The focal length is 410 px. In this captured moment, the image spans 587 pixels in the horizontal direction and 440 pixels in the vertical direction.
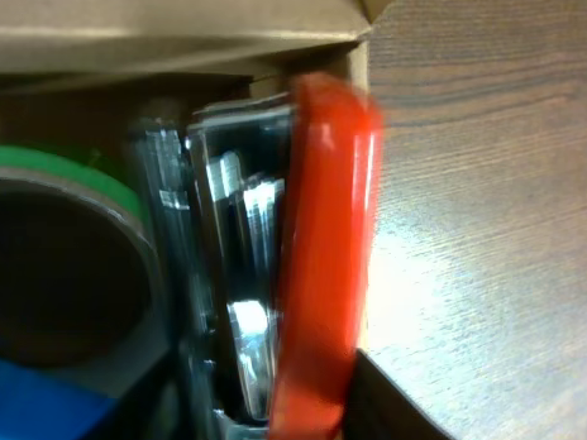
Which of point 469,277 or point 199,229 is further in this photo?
point 469,277

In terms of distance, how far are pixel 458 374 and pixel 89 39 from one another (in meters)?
0.28

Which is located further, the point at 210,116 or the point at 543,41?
the point at 543,41

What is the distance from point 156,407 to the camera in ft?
0.21

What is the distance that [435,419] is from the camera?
27.4 centimetres

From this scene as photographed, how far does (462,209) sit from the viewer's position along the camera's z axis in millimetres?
241

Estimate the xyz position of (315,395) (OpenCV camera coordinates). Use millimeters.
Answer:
(4, 32, 76)

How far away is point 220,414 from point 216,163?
5.5 centimetres

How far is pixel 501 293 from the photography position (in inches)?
10.66

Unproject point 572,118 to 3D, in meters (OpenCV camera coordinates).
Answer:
(0.171, -0.063, 0.260)

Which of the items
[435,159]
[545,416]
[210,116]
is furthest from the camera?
[545,416]

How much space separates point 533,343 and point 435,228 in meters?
0.14

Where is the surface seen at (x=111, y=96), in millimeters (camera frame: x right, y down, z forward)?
(-67, -45, 147)

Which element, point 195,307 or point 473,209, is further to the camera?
point 473,209

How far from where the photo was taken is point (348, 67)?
8.3 centimetres

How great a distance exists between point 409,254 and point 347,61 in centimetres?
16.6

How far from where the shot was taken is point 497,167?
0.24m

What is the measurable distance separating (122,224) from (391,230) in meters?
0.16

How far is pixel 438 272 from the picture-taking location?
244 mm

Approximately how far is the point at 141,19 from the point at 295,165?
0.04 m

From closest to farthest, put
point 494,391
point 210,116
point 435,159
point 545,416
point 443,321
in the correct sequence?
point 210,116 < point 435,159 < point 443,321 < point 494,391 < point 545,416

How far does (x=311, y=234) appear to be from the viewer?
63 mm

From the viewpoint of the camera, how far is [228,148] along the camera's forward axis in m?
0.07
